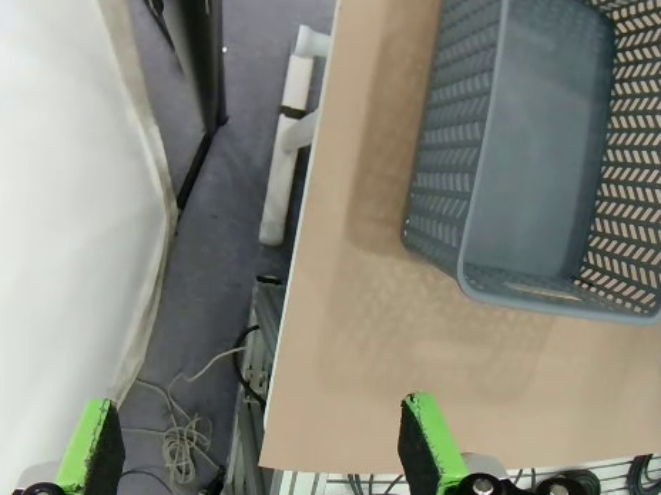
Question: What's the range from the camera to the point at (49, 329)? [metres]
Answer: 0.529 metres

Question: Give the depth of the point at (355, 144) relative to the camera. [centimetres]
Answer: 41.9 centimetres

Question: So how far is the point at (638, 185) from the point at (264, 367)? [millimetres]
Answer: 952 millimetres

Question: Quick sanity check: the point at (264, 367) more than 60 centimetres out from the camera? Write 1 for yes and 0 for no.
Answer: 1

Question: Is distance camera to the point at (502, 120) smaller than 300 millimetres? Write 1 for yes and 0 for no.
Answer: 0

